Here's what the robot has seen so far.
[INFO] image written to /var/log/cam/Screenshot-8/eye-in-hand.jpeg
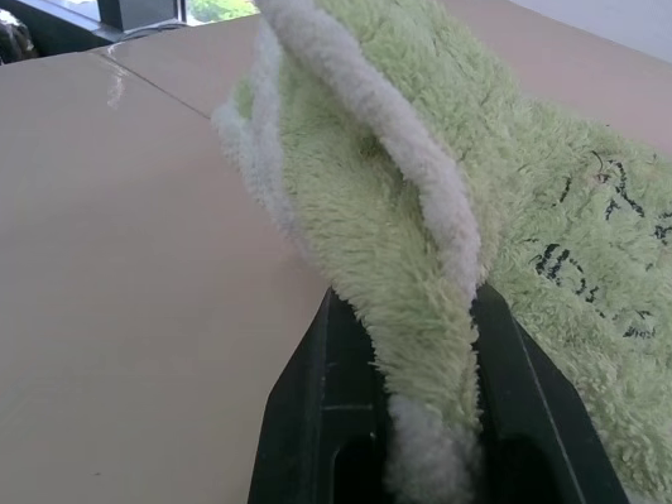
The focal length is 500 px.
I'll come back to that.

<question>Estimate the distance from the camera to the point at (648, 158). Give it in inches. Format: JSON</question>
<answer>{"value_in": 4.4}</answer>
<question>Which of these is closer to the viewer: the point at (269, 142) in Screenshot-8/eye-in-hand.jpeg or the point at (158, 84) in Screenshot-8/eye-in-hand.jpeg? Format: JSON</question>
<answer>{"value": "point at (269, 142) in Screenshot-8/eye-in-hand.jpeg"}</answer>
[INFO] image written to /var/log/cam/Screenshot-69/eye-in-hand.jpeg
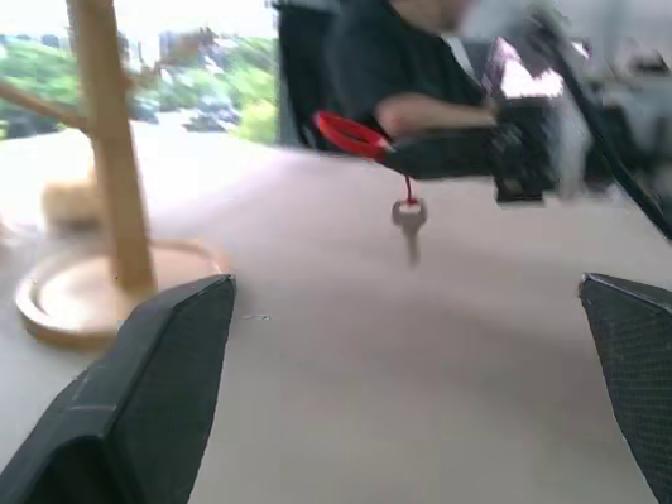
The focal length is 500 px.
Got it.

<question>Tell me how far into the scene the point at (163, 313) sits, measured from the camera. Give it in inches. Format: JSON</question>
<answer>{"value_in": 2.9}</answer>
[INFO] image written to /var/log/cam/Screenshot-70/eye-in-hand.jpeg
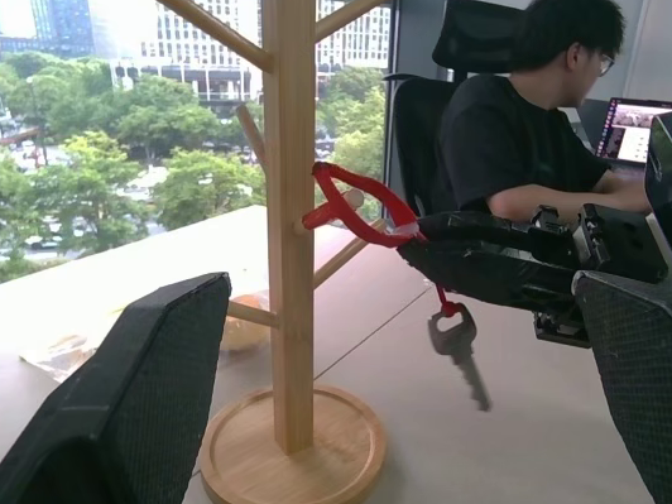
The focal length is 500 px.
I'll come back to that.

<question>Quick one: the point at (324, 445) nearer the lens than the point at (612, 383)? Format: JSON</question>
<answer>{"value": false}</answer>
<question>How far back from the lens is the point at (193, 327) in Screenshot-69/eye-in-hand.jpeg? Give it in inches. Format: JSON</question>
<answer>{"value_in": 3.2}</answer>
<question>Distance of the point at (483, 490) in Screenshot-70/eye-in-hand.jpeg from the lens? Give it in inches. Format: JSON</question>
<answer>{"value_in": 12.8}</answer>
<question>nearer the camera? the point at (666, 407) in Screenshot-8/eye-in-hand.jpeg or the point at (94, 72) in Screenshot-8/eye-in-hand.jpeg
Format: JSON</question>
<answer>{"value": "point at (666, 407) in Screenshot-8/eye-in-hand.jpeg"}</answer>
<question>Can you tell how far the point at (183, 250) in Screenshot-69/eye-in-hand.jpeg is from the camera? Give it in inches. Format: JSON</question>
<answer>{"value_in": 15.7}</answer>
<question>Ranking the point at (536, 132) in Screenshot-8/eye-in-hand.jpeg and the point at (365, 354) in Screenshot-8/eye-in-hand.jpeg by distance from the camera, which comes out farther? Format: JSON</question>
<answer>{"value": "point at (536, 132) in Screenshot-8/eye-in-hand.jpeg"}</answer>
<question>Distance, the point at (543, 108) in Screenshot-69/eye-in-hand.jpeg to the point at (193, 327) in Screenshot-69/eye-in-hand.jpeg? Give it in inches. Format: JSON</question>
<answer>{"value_in": 8.9}</answer>
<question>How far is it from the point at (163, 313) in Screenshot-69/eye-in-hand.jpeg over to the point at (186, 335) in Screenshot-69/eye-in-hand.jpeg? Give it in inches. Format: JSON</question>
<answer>{"value_in": 0.2}</answer>
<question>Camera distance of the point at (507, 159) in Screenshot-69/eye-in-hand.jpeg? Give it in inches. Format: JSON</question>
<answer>{"value_in": 10.2}</answer>
